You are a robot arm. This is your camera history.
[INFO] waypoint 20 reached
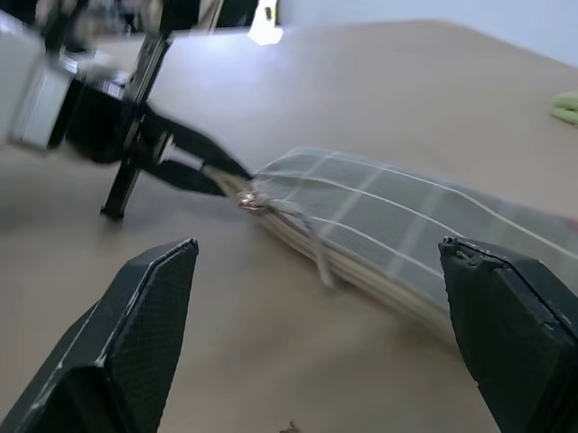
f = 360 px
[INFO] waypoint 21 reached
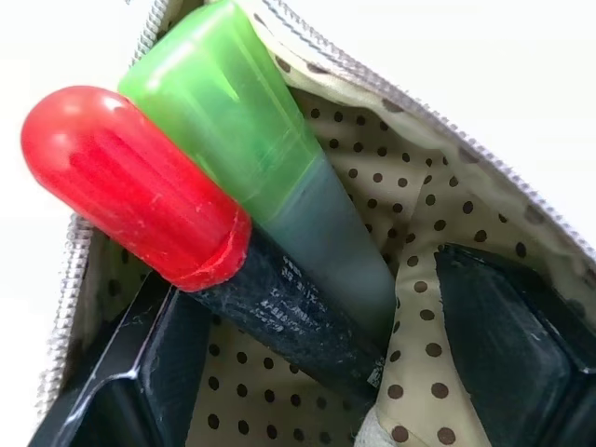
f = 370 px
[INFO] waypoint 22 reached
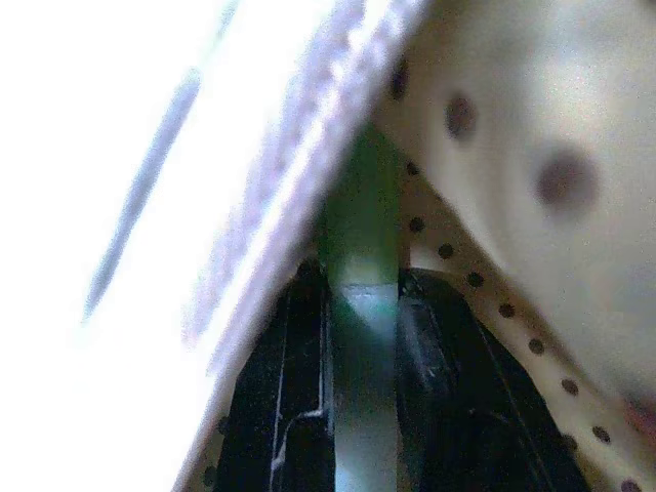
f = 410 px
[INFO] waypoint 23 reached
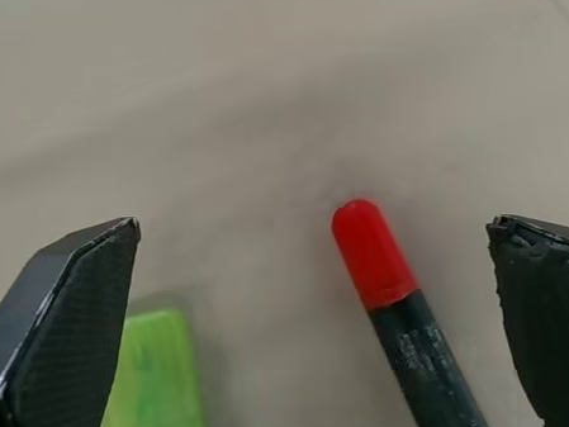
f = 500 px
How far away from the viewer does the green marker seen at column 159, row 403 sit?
Estimated at 11.3 centimetres.
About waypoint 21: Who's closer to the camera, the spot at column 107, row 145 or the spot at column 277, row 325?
Pretty sure it's the spot at column 107, row 145.
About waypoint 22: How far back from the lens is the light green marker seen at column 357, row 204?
Maybe 7.8 centimetres.
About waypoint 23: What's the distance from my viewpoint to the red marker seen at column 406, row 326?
Somewhere near 12.3 centimetres.
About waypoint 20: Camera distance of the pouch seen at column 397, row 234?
About 20.4 centimetres from the camera.
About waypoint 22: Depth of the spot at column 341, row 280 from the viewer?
8.3 centimetres from the camera.
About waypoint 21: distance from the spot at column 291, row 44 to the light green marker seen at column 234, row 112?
They're about 1.7 centimetres apart.
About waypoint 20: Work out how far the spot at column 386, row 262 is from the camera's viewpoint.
About 19.0 centimetres.
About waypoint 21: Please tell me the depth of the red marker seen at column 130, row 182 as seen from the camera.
Its depth is about 5.2 centimetres.
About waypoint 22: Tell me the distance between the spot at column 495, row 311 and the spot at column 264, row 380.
I get 5.6 centimetres.
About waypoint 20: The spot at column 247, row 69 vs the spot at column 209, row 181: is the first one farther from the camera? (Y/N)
Y
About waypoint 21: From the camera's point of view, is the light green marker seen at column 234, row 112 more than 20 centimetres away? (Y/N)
N
